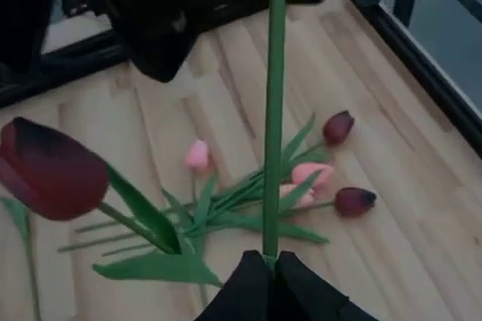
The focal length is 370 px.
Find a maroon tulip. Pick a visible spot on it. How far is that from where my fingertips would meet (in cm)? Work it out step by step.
Where the fingertips would meet: pixel (271, 267), depth: about 10.9 cm
Maroon tulip: pixel (354, 198), depth: about 42.2 cm
Ahead = object depth - fingertip depth = 42.2 - 10.9 = 31.3 cm
Right of the fingertips: about 12.5 cm
Down from the fingertips: about -2.5 cm
Total distance = sqrt(ahead^2 + right^2 + down^2) = sqrt(31.3^2 + 12.5^2 + (-2.5)^2) = 33.8 cm
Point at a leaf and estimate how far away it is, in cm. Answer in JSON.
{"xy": [162, 265], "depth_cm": 20.0}
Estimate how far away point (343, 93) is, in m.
0.524
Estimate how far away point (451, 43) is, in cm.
160.3
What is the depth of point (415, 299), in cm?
38.4
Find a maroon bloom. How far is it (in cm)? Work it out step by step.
Position in the image: (340, 123)
Edges: (325, 140), (350, 115)
Size in pixels = sqrt((350 - 325)^2 + (140 - 115)^2) = 35 px
Physical size: about 4.4 cm
Depth = focal length * physical size / size in pixels = 370 * 4.4 / 35 = 46.5 cm
